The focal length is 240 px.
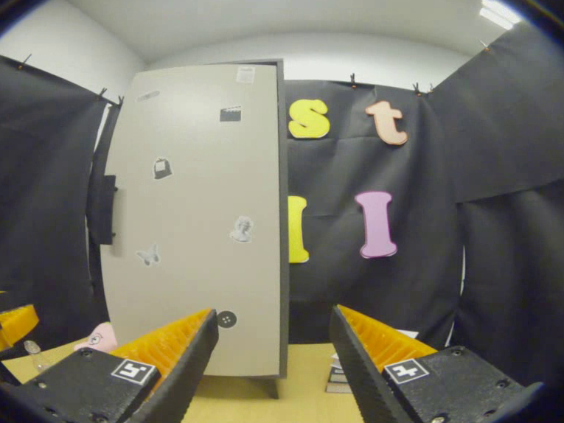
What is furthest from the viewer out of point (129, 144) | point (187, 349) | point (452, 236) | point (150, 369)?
point (452, 236)

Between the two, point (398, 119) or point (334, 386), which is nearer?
point (334, 386)

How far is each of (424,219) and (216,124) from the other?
904mm

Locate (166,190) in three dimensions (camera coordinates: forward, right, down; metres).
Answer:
(0.433, -0.230, -0.050)

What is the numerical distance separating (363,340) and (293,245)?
2.735 feet

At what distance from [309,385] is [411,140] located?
1.172 metres

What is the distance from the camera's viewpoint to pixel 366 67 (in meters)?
1.084

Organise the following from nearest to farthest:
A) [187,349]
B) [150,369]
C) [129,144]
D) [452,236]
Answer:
[150,369] < [187,349] < [129,144] < [452,236]

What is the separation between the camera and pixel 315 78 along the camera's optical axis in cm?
110.5

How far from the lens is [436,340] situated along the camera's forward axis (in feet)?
2.637

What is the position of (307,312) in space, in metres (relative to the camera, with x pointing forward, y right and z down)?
(0.881, 0.107, 0.467)

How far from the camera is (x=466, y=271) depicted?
770 millimetres

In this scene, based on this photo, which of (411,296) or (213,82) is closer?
(213,82)

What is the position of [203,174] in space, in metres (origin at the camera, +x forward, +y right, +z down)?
(0.445, -0.153, -0.085)

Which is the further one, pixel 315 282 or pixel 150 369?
pixel 315 282

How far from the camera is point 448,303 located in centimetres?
80.8

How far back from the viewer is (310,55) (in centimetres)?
113.7

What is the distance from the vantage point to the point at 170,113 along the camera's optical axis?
0.450 meters

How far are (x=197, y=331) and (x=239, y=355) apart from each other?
402 millimetres

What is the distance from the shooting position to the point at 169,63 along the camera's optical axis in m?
1.257

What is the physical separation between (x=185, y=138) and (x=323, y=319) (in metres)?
0.896

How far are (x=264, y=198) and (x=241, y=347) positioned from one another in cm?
35.4

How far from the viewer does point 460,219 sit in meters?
0.825
